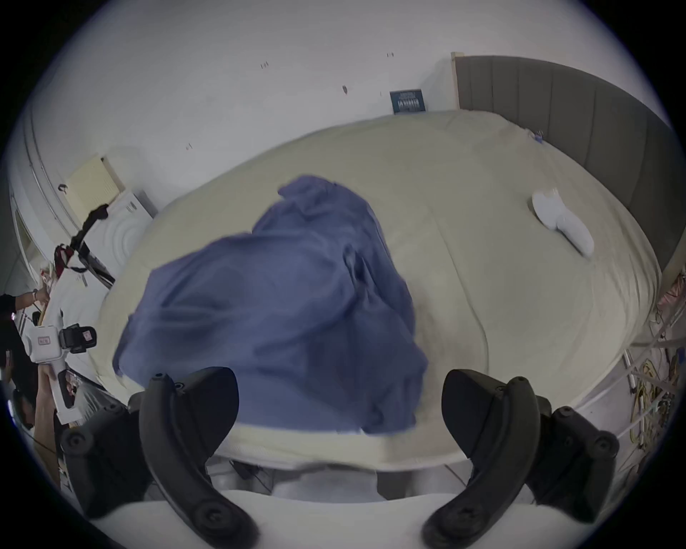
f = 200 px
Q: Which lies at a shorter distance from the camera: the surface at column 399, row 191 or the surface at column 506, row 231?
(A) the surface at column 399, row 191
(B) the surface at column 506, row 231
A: (B) the surface at column 506, row 231
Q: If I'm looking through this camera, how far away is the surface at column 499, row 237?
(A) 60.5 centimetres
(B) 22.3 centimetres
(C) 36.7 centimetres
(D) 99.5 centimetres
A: (B) 22.3 centimetres
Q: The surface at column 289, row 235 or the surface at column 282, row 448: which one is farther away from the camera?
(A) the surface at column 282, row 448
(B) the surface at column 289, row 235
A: (B) the surface at column 289, row 235
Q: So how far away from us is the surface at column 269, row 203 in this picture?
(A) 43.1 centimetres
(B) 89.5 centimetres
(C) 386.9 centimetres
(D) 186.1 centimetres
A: (A) 43.1 centimetres
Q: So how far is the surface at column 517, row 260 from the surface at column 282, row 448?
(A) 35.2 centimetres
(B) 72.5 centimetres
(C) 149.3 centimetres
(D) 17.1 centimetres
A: (A) 35.2 centimetres
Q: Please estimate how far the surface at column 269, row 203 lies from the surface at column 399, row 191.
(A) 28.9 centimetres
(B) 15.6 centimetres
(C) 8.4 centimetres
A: (A) 28.9 centimetres
